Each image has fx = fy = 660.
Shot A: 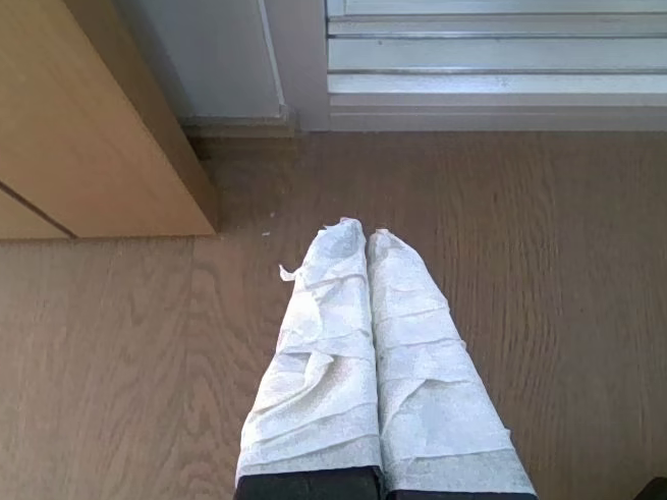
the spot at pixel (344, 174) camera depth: 76.6 cm.
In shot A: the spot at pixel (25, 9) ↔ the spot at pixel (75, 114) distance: 11.6 cm.
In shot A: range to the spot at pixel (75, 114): 43.1 cm.
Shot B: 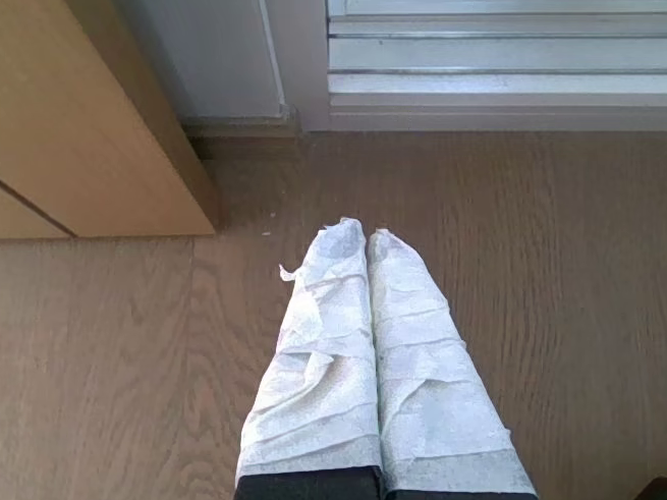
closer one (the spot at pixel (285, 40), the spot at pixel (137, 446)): The spot at pixel (285, 40).
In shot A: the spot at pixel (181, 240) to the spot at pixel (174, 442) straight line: 22.0 cm.
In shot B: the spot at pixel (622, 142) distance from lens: 77.6 cm.
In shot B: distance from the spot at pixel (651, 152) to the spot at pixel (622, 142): 3.3 cm.
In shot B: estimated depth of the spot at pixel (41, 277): 72.5 cm.
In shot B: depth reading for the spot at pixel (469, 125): 77.1 cm.
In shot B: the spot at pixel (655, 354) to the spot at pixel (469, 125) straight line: 31.7 cm.
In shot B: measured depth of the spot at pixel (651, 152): 77.2 cm.
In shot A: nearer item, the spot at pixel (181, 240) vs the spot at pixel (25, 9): The spot at pixel (25, 9).
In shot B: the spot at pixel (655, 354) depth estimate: 71.5 cm.
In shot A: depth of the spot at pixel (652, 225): 75.1 cm.
